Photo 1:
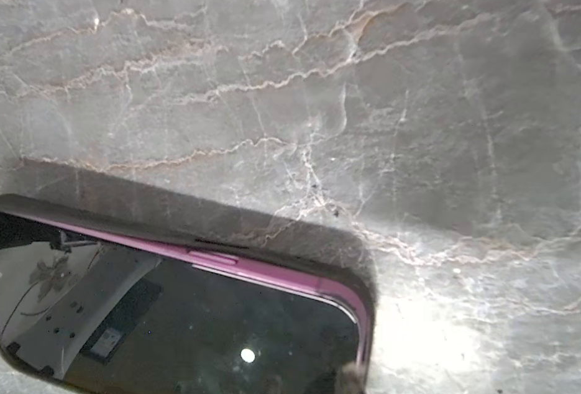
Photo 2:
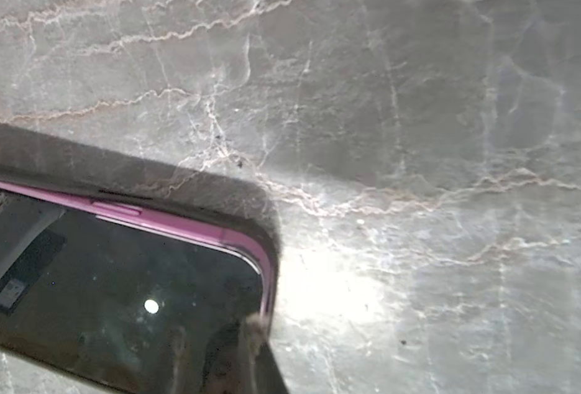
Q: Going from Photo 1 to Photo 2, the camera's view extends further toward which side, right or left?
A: right
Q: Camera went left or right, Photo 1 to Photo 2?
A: right
